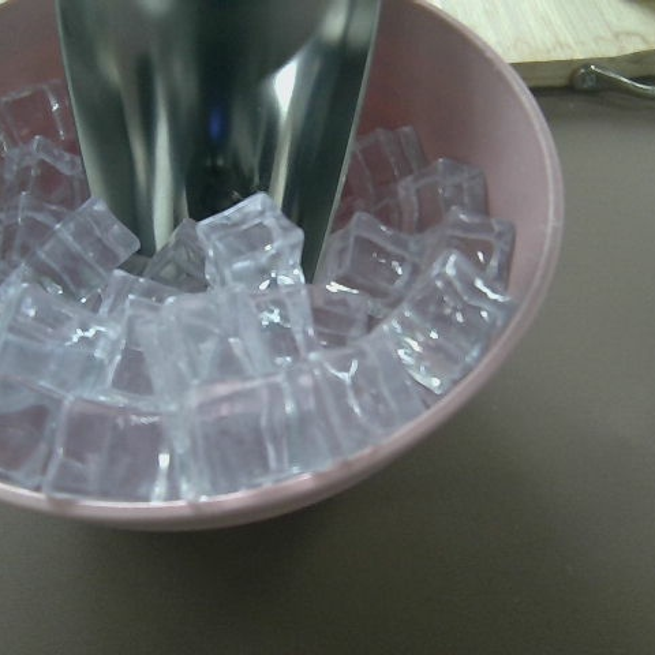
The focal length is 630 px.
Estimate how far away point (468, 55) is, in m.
0.194
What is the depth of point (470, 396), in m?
0.140
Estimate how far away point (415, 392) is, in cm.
14.8
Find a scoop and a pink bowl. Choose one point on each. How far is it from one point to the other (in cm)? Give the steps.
Scoop: pixel (210, 103), depth ≈ 18.3 cm
Pink bowl: pixel (438, 81), depth ≈ 20.8 cm
Difference in the image plane ≈ 7.4 cm
Depth difference = 20.8 − 18.3 = 2.5 cm
Straight-line distance = √(difference in the image plane² + depth difference²) = √(7.4² + 2.5²) = 7.8 cm
